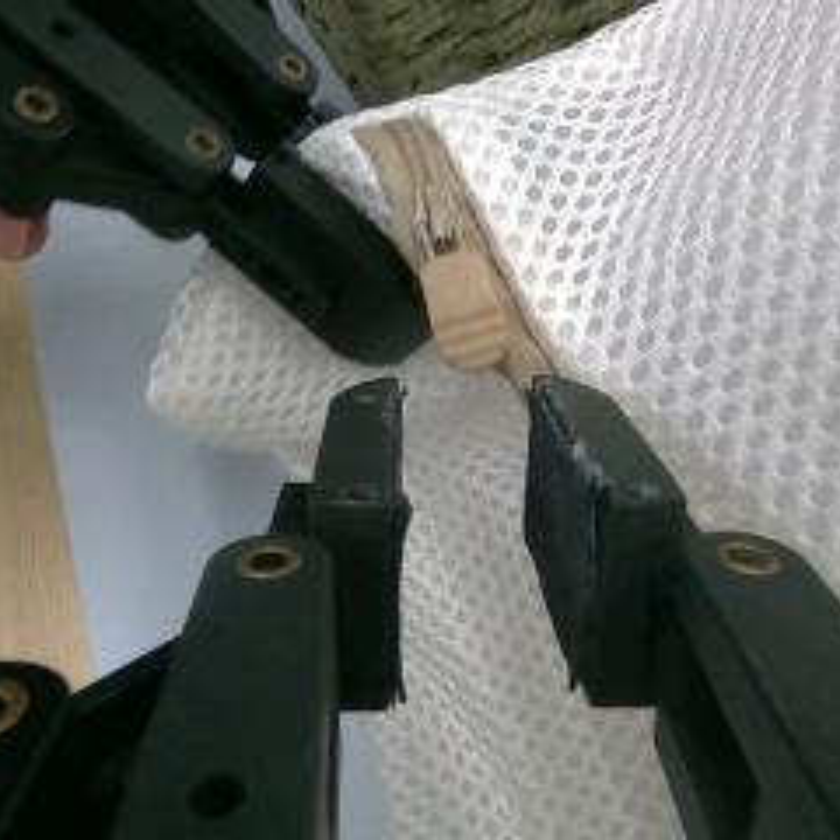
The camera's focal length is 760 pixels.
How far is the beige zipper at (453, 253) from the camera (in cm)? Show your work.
True span: about 1.2 cm
Edge pixels: (417, 271), (486, 237)
Span in the image = sqrt((486 - 417)^2 + (271 - 237)^2) = 77 px
Depth = focal length * true span / span in the image = 760 * 1.2 / 77 = 11.8 cm
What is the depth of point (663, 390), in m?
0.119
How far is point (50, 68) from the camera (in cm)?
10.5
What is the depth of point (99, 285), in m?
0.257
